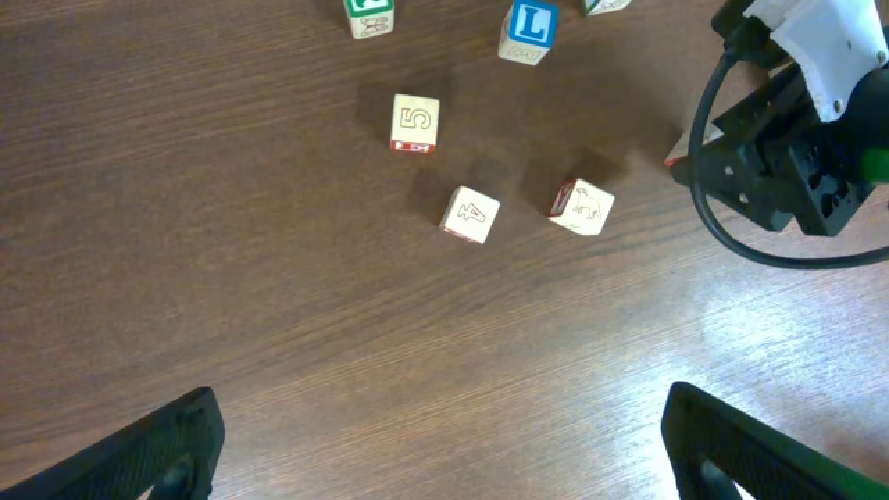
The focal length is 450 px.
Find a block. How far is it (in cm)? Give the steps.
Position in the image: (467, 221)
Endpoints: (460, 237), (479, 193)
Apparent size = sqrt((479 - 460)^2 + (237 - 193)^2) = 48 px
Actual size ≈ 3.2 cm
Distance = focal length * actual size / apparent size = 450 * 3.2 / 48 = 30.0 cm
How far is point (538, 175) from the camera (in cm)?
34.0
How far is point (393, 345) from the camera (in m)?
0.327
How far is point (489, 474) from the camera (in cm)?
33.7
